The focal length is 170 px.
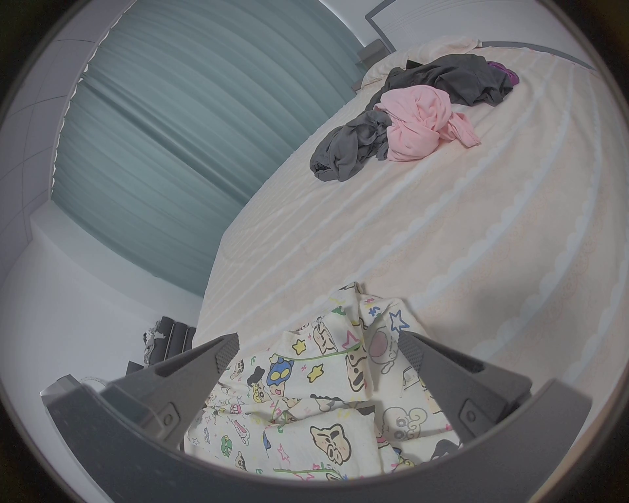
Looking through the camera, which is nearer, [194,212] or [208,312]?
[208,312]

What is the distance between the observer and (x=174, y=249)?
1609 millimetres

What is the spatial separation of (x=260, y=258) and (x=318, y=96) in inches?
56.83

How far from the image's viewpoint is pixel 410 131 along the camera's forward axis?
21.5cm

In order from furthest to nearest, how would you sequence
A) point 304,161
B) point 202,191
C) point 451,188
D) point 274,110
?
point 202,191 → point 274,110 → point 304,161 → point 451,188

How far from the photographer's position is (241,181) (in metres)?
1.388

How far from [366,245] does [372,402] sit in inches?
7.79

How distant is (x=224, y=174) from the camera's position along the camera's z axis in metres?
1.308

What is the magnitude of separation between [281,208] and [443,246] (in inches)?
20.11

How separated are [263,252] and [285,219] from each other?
0.391 ft

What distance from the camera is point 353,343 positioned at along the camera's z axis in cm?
14.4

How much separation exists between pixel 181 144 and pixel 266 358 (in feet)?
5.515

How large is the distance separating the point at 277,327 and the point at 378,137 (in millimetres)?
425

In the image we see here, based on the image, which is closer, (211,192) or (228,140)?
(228,140)

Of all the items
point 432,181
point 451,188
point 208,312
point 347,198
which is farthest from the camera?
point 208,312

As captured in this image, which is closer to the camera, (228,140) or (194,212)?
(228,140)

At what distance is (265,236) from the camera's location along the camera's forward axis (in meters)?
0.549

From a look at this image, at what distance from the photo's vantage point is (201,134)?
1.043 m

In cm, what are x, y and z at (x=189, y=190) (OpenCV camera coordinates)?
(-116.2, -57.4, 130.8)

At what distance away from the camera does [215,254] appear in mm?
1804

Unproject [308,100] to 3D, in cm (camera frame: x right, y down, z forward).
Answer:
(-4.6, -123.0, 109.1)

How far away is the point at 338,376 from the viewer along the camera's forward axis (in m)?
0.141

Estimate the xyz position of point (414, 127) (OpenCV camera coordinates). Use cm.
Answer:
(15.9, -19.8, 20.6)
